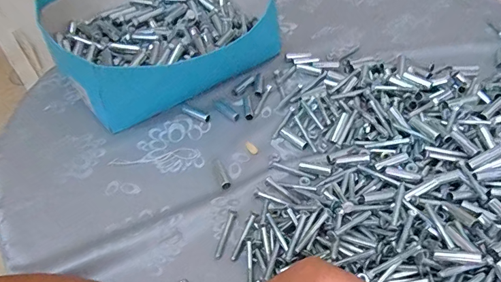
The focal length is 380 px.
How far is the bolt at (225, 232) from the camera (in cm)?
40.2
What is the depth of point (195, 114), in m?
0.50
